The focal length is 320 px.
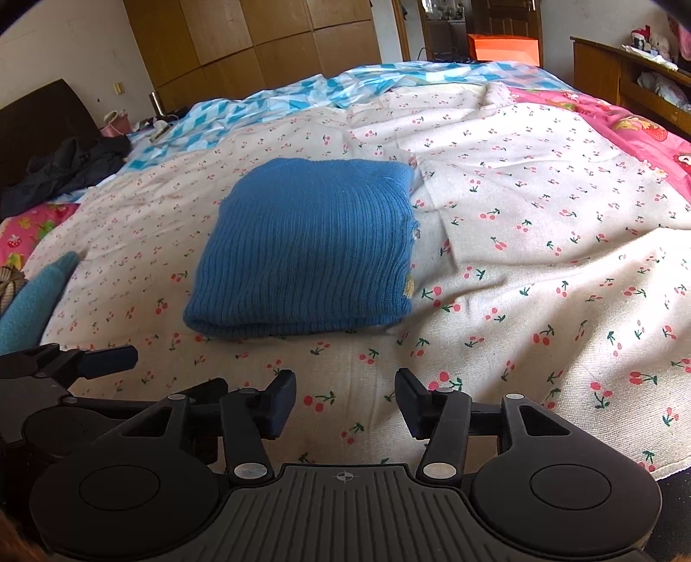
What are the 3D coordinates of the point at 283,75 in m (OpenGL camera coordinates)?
(-0.444, 1.582, -1.863)

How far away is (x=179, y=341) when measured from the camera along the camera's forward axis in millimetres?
252

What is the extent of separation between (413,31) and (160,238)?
4.035 m

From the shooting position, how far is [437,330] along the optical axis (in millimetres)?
199

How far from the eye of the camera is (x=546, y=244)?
22.2 cm

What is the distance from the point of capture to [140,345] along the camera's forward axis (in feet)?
0.837

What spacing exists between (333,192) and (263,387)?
170 mm

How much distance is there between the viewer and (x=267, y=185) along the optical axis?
1.023 ft

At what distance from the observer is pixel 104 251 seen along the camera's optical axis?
42.2cm

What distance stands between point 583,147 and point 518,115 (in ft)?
0.349

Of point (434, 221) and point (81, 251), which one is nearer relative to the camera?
point (434, 221)

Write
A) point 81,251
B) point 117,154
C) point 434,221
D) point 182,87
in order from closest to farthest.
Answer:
point 434,221 < point 81,251 < point 117,154 < point 182,87

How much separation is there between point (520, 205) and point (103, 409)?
1.060 feet

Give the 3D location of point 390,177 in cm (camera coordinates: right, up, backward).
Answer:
(4.0, 11.0, -27.8)

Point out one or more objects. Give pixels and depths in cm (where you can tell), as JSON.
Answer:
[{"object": "blue ribbed knit garment", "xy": [307, 251], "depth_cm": 22.4}, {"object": "cherry-print bedspread", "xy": [540, 268], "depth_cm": 19.8}, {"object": "pink cartoon sheet", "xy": [626, 126]}, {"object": "teal cloth", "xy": [35, 303]}]

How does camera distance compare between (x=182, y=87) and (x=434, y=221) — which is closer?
(x=434, y=221)

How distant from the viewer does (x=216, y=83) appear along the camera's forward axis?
1.838 metres

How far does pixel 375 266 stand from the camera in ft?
0.691
